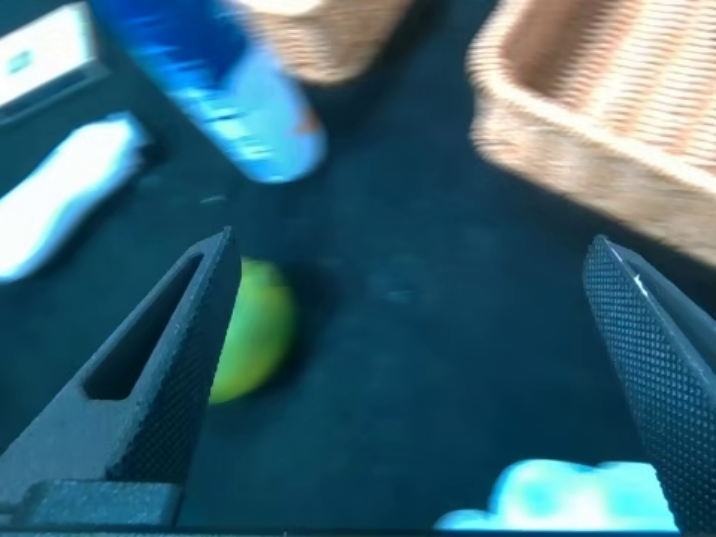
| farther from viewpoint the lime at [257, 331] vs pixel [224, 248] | The lime at [257, 331] |
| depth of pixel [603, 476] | 7.1 inches |
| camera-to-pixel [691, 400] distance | 3.1 inches |
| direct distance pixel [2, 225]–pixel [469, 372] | 12.1 inches |
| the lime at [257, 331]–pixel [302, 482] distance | 3.5 inches |
